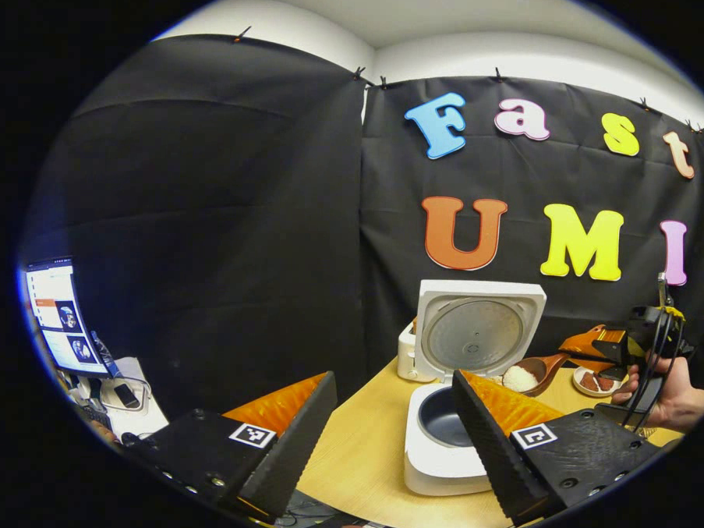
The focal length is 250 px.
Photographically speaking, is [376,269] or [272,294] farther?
[376,269]

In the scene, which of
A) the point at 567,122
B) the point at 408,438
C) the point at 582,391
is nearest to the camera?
the point at 408,438

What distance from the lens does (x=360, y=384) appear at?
1.044m

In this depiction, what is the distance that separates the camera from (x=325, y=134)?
2.656ft

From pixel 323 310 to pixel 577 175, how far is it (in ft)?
3.661

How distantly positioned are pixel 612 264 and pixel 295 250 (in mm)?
1128

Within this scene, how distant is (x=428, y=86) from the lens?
0.817m

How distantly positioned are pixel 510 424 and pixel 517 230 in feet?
2.846

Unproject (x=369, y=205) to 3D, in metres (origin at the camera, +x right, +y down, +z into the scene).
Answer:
(0.067, -0.271, 0.991)

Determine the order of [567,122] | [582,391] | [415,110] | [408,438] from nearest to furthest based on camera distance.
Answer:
[408,438] < [582,391] < [567,122] < [415,110]

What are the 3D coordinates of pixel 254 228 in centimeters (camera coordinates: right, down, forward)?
(-29.4, -11.9, 69.6)

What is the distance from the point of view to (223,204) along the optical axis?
2.022 feet

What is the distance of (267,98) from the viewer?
60.8cm

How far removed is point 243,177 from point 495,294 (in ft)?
2.334

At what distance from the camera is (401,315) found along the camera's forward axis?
98.3 cm

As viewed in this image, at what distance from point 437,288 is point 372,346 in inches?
31.17

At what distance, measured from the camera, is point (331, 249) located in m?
0.901

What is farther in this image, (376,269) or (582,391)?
(376,269)

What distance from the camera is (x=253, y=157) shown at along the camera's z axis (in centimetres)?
64.6

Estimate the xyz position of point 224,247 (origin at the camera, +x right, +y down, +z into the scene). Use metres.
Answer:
(-0.367, -0.052, 0.640)

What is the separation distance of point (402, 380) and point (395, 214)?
68.4 centimetres

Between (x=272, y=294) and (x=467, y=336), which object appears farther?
(x=272, y=294)

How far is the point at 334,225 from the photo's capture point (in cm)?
90.2
